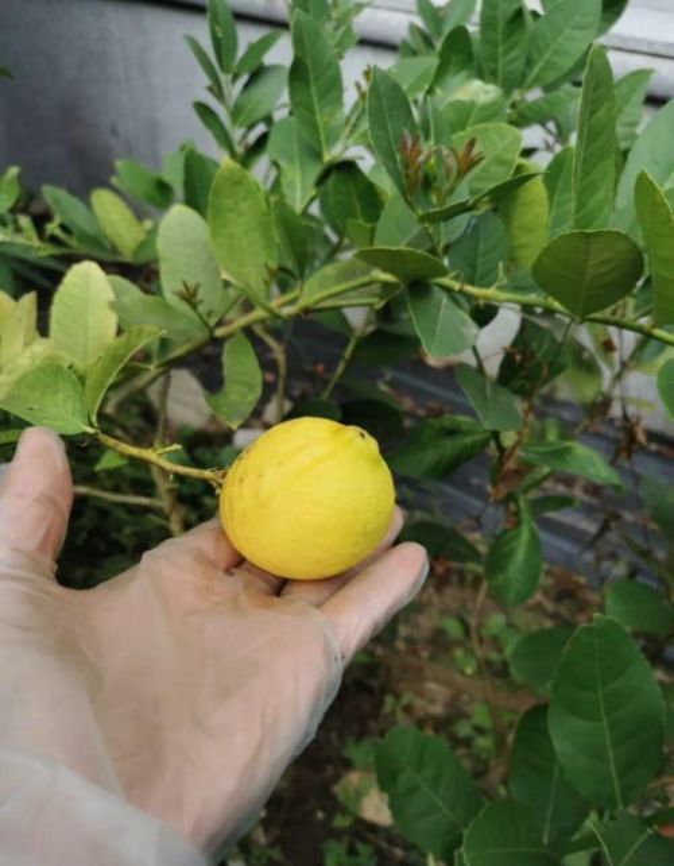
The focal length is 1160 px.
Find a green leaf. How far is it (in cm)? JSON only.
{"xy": [607, 715], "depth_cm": 43.1}
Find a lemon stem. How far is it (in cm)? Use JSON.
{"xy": [159, 460], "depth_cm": 41.8}
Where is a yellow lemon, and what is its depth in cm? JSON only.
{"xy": [308, 498], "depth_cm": 42.7}
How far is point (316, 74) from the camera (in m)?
0.464
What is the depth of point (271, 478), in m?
0.429
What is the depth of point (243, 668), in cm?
46.4
